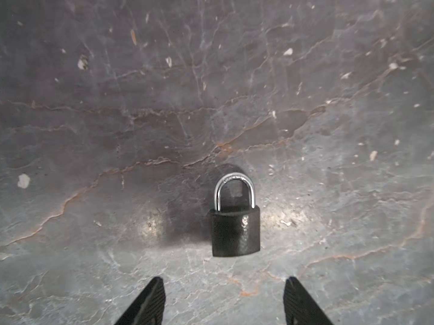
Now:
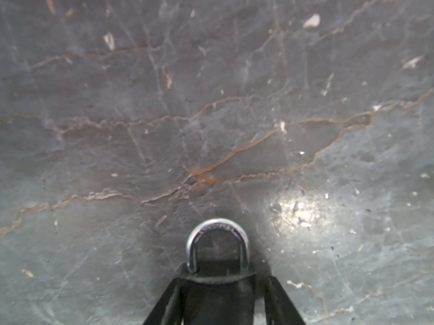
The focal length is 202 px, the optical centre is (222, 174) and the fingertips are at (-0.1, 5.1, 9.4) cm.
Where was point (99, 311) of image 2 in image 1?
[148, 251]
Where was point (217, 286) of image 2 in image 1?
[236, 217]
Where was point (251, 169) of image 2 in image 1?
[255, 142]
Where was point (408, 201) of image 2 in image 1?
[352, 161]
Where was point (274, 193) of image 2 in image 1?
[270, 157]
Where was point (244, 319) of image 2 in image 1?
[253, 243]
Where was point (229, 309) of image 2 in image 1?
[243, 234]
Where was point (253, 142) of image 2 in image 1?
[256, 124]
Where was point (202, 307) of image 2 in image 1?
[226, 234]
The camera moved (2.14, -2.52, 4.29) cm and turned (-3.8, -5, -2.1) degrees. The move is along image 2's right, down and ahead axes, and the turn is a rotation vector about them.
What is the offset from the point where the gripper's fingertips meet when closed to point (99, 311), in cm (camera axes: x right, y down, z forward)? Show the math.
Match in image 1: (148, 251)
Lens distortion: small
Corrected for the turn = (148, 251) rotated by (3.8, 5, 2.1) degrees = (166, 232)
Shift in y = 232 - 311 = -79 px
Pixels from centre = 232 - 174 = 58 px
Depth = (focal length * move down - pixels from centre * move ahead) / shift = (202 * (-2.52) - 58 * 4.29) / (-79) = (-509.04 - 248.82) / (-79) = -757.86 / (-79) = 9.6 cm
Right of the camera: about -5.9 cm
Down from the camera: about 6.1 cm
From the fingertips = (right, down, depth) - fingertips = (-5.9, 6.1, 9.6) - (-0.1, 5.1, 9.4) = (-5.8, 1.0, 0.2) cm
If I closed now, would that point be between the fingertips? no
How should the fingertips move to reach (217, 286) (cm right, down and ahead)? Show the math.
Match in image 1: (236, 217)
Lens distortion: small
Corrected for the turn = (236, 217) rotated by (3.8, 5, 2.1) degrees = (252, 204)
Shift in y = 204 - 286 = -82 px
Pixels from centre = 204 - 174 = 30 px
Depth = (focal length * move down - pixels from centre * move ahead) / shift = (202 * (-2.52) - 30 * 4.29) / (-82) = (-509.04 - 128.7) / (-82) = -637.74 / (-82) = 7.8 cm
Right of the camera: about -0.2 cm
Down from the camera: about 4.0 cm
From the fingertips = (right, down, depth) - fingertips = (-0.2, 4.0, 7.8) - (-0.1, 5.1, 9.4) = (-0.1, -1.1, -1.6) cm
If I closed now, would that point be between the fingertips? maybe
